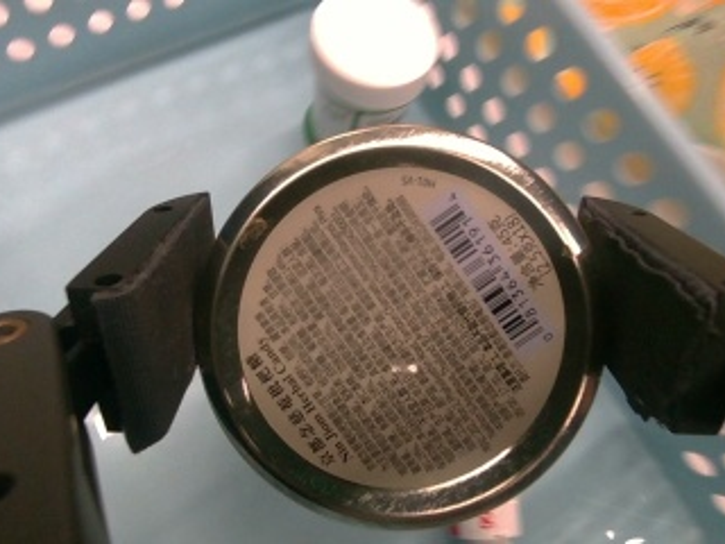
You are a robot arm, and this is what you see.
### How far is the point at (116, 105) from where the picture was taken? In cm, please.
19.6 cm.

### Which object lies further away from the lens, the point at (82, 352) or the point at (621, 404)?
The point at (621, 404).

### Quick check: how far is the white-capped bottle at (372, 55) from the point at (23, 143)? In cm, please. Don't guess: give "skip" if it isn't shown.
14.0 cm.

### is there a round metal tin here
Yes.

